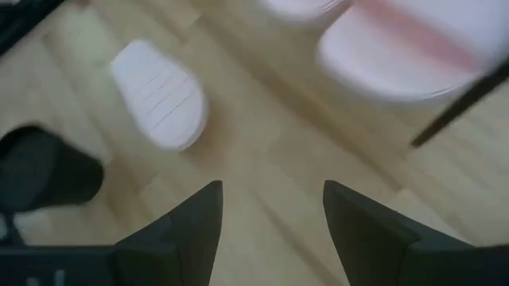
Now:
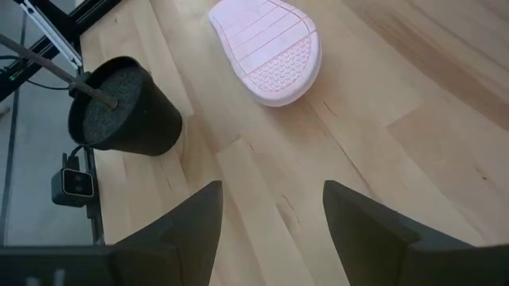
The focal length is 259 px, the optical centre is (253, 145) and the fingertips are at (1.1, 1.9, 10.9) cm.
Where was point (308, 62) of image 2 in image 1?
[196, 114]
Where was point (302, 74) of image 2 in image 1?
[194, 124]
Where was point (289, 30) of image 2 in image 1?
[179, 87]
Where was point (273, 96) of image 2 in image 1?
[174, 143]
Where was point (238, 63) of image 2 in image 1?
[144, 118]
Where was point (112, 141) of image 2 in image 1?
[40, 197]
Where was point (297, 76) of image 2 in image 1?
[189, 126]
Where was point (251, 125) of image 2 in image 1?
[165, 163]
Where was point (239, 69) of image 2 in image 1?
[145, 123]
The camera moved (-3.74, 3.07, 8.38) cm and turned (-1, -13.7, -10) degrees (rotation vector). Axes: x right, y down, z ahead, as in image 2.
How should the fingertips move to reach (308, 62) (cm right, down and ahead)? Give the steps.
In image 1: (196, 114)
Lens distortion: small
Corrected for the turn = (196, 114) rotated by (1, 13.7, 10) degrees = (265, 106)
Disparity in y = 106 - 62 = 44 px
Pixels from centre = 106 - 145 = -39 px
Depth = (focal length * move down - pixels from centre * move ahead) / disparity = (259 * 3.07 - (-39) * 8.38) / 44 = (795.13 - (-326.82)) / 44 = 1121.95 / 44 = 25.5 cm
Right of the camera = (x - centre x) * depth / focal length = (308 - 253) * 25.5 / 259 = 5.4 cm
Down from the camera = (y - centre y) * depth / focal length = (62 - 145) * 25.5 / 259 = -8.2 cm
Offset = (right, down, depth) - fingertips = (5.4, -8.2, 25.5) - (1.1, 1.9, 10.9) = (4.3, -10.1, 14.6) cm
Between the fingers? no
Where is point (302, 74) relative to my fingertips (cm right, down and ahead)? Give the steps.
In image 1: (194, 124)
Lens distortion: small
Corrected for the turn = (194, 124) rotated by (1, 13.7, 10) degrees = (261, 116)
Disparity in y = 116 - 74 = 42 px
Pixels from centre = 116 - 145 = -29 px
Depth = (focal length * move down - pixels from centre * move ahead) / disparity = (259 * 3.07 - (-29) * 8.38) / 42 = (795.13 - (-243.02)) / 42 = 1038.15 / 42 = 24.7 cm
Right of the camera = (x - centre x) * depth / focal length = (302 - 253) * 24.7 / 259 = 4.7 cm
Down from the camera = (y - centre y) * depth / focal length = (74 - 145) * 24.7 / 259 = -6.8 cm
Offset = (right, down, depth) - fingertips = (4.7, -6.8, 24.7) - (1.1, 1.9, 10.9) = (3.6, -8.7, 13.8) cm
Between the fingers? no
